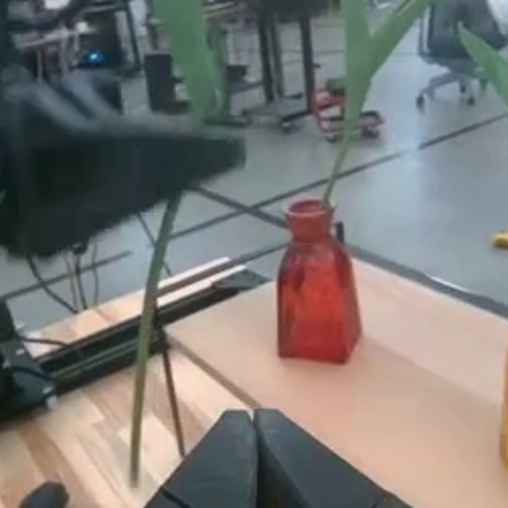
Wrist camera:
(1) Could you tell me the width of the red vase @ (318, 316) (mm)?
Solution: 53mm
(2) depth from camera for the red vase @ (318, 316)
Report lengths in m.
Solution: 0.469m
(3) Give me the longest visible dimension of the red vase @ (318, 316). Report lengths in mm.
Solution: 114mm
